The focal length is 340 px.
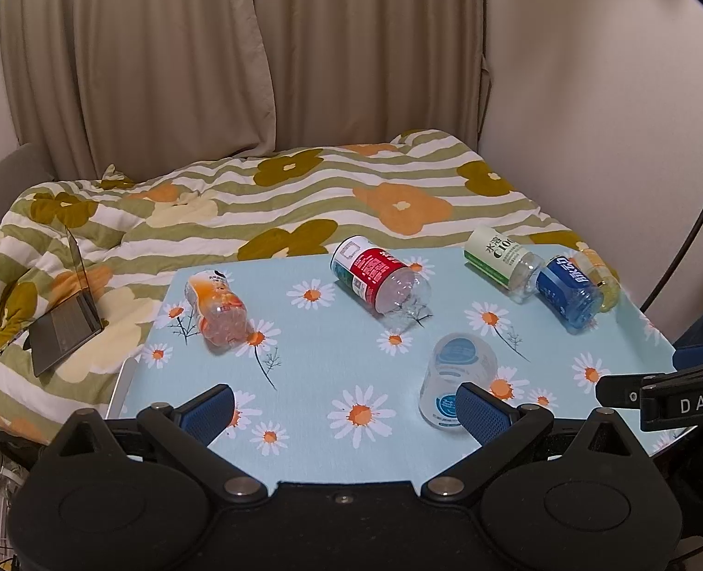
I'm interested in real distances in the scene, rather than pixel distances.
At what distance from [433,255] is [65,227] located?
96.1 centimetres

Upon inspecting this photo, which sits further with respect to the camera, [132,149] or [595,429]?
[132,149]

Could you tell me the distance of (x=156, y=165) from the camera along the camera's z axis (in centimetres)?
134.8

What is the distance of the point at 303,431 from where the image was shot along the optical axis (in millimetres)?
297

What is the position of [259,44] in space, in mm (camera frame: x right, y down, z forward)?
(-335, -915, 1028)

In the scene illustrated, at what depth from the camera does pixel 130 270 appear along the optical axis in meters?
0.803

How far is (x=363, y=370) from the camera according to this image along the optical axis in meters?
0.349

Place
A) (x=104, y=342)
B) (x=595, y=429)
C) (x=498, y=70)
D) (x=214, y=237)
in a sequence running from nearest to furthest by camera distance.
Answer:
(x=595, y=429) → (x=104, y=342) → (x=214, y=237) → (x=498, y=70)

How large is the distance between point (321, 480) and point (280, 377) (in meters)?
0.119

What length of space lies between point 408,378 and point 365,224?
1.835 ft

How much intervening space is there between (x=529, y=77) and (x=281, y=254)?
1.114 metres

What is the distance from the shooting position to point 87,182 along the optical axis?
113.9 centimetres

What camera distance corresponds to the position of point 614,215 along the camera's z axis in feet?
2.587

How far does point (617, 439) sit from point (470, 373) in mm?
203

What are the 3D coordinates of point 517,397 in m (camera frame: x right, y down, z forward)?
(0.174, 0.114, 0.316)

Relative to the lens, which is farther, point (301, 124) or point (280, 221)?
point (301, 124)

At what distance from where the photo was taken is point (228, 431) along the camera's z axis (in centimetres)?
29.3

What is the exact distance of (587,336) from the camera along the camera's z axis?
0.375 m

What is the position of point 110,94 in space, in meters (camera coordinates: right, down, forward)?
(-1.046, -0.866, 1.064)

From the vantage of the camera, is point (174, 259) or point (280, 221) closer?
point (174, 259)

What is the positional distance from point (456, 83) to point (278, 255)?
121.1 cm

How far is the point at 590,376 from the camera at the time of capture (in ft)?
1.074

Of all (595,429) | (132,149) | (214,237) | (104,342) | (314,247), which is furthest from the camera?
(132,149)
